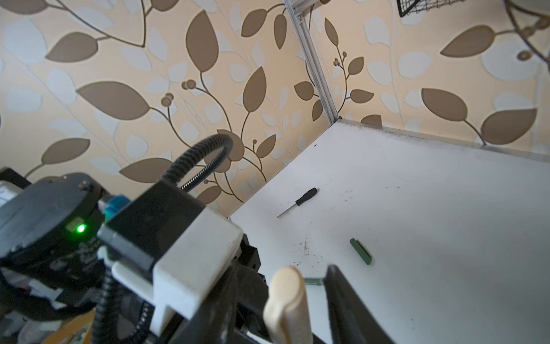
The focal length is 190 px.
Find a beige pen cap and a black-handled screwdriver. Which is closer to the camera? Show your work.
Beige pen cap: pixel (285, 310), depth: about 6.5 cm
Black-handled screwdriver: pixel (312, 192), depth: about 58.5 cm
Depths: 6.5 < 58.5
Closer to the camera: beige pen cap
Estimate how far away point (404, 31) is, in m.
0.45
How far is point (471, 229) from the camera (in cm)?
34.4
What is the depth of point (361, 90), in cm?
66.8
